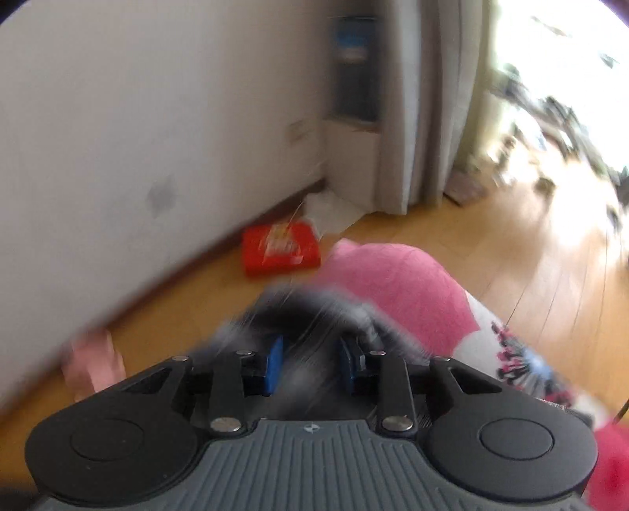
Let me know whether pixel (221, 298) is farther from the camera than 2000 mm.
[a] Yes
[b] No
Answer: [b] No
Let me check the distance from pixel (172, 220) to pixel (122, 235).
[a] 255 mm
[b] 155 mm
Answer: [b] 155 mm
Please determine how far apart pixel (507, 196) and pixel (217, 92) are.
[a] 2018 mm
[b] 1317 mm
Answer: [b] 1317 mm
What distance separates pixel (172, 220) from the camera?
[a] 1444 mm
[b] 392 mm
[c] 2773 mm
[d] 752 mm
Answer: [d] 752 mm
Compare the depth of pixel (507, 196) and pixel (217, 92); which is closer to the camera?
[a] pixel (217, 92)
[b] pixel (507, 196)
Answer: [a] pixel (217, 92)
